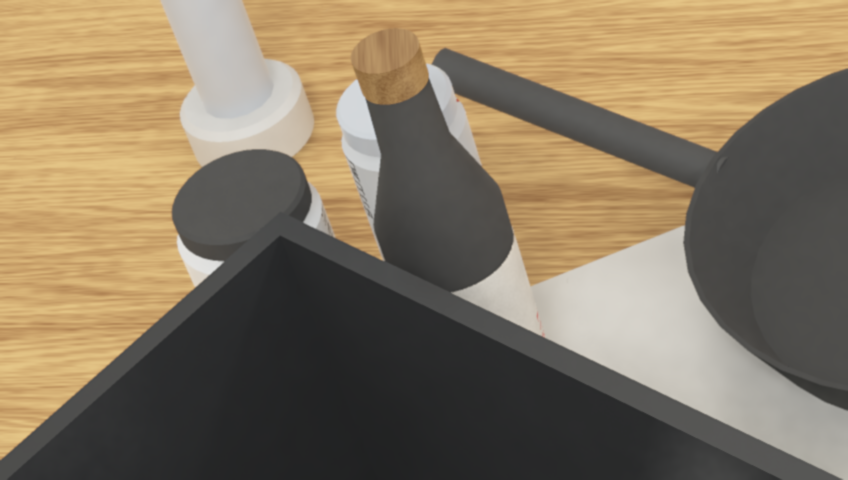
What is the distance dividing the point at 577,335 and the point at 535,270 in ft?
0.186

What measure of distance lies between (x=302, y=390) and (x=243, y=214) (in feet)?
0.337

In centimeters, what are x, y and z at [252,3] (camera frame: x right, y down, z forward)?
(-10.9, -15.1, 137.0)

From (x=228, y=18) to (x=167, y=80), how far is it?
155 millimetres

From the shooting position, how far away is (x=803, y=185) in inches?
43.69

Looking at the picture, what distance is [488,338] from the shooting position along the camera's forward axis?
2.797 feet

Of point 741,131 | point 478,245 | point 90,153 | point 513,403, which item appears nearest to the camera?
point 513,403

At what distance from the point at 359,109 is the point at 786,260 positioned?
0.235m

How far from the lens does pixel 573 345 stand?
3.534 feet

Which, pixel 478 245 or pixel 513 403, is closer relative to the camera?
pixel 513 403

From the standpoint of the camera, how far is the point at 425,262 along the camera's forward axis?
946mm

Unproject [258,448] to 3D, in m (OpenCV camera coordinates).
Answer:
(-0.074, 0.094, 0.965)

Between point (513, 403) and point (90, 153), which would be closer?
point (513, 403)

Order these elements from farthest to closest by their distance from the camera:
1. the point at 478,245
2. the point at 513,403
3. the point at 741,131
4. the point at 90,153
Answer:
the point at 90,153, the point at 741,131, the point at 478,245, the point at 513,403

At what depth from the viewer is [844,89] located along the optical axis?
1110 mm

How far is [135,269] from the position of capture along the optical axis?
3.956ft

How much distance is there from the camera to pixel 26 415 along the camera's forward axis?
114.0 centimetres

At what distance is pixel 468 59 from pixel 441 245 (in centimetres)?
23.3

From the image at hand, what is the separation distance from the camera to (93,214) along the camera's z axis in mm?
1252

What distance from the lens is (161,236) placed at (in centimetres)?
122.1

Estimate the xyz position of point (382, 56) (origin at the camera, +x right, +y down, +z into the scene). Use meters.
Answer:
(-0.017, -0.077, 0.901)

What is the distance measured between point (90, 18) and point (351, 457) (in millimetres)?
496
